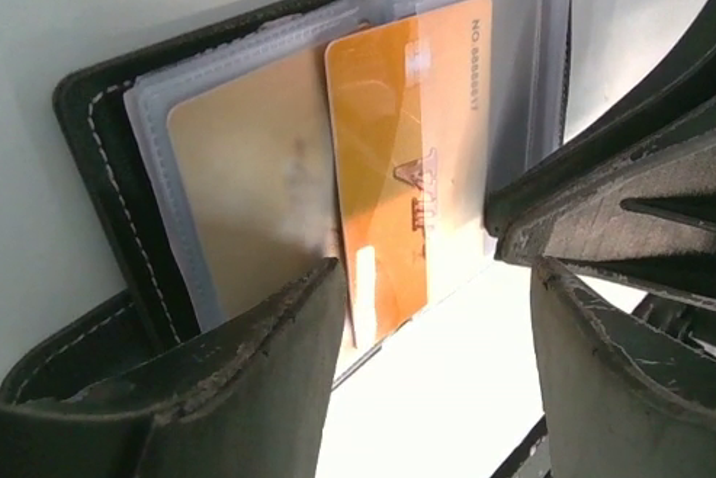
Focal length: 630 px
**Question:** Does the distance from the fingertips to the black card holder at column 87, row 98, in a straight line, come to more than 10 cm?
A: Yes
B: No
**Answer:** B: No

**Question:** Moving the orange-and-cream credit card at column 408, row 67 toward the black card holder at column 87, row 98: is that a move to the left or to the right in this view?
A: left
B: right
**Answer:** A: left

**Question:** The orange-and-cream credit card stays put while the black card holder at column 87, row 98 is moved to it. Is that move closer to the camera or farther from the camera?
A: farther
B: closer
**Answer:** A: farther

